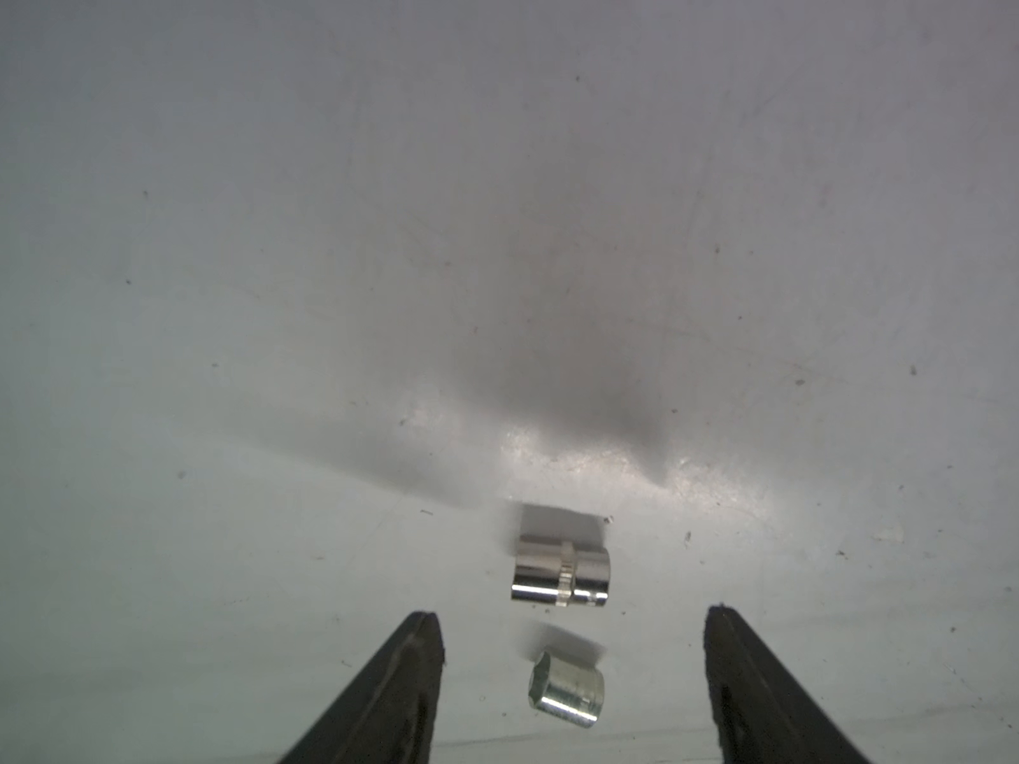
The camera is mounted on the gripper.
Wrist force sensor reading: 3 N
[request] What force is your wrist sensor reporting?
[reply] My wrist sensor is reporting a force of 3 N.
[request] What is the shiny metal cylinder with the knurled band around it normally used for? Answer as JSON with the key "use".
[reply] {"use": "fitting onto a ratchet or driver to turn nuts and bolts"}
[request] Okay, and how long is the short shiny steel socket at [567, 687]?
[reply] 0.9 inches.
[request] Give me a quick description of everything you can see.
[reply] I'm looking at a pale, scuffed surface with small dark specks and soft shadows across it. Two short, shiny metal cylinders that look like wrench sockets lie on their sides near the bottom of my view. The dark fingers of my gripper show at the bottom edge, one on either side of them.
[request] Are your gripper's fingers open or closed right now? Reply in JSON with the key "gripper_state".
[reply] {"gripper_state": "open"}
